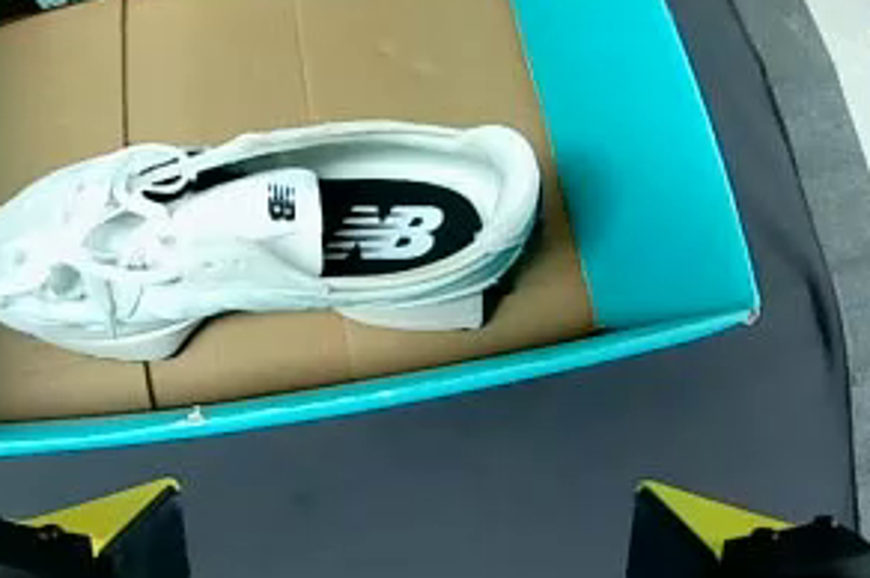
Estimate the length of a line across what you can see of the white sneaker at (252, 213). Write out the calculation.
True size ~ 7.7 cm
Edges: (245, 135), (263, 313)
Apparent size = sqrt((263 - 245)**2 + (313 - 135)**2) = 179 px
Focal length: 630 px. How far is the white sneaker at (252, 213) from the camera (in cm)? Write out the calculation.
Distance from the camera = focal length * true size / apparent size = 630 * 7.7 / 179 = 27.1 cm
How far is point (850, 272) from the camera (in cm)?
38.6
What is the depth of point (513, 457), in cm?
33.7
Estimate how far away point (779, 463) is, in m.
0.351
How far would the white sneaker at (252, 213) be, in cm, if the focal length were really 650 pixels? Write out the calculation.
Distance from the camera = focal length * true size / apparent size = 650 * 7.7 / 179 = 28.0 cm
